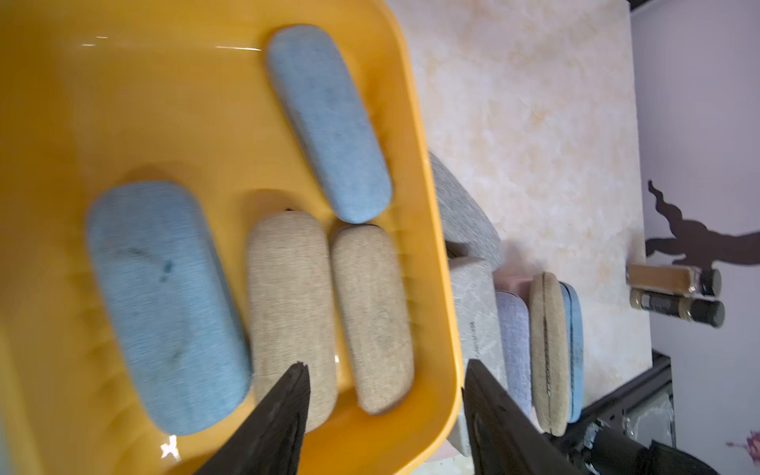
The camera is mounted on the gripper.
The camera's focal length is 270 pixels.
Prompt: If the gripper is at the image centre, which way, right or left, must it move in the image to reach the blue case near (172, 314)?
Response: Left

Prompt: After a horizontal flip (left swapped with right), which half of the image would the part of the yellow tray near (135, 90) be in, left or right?
Response: Right

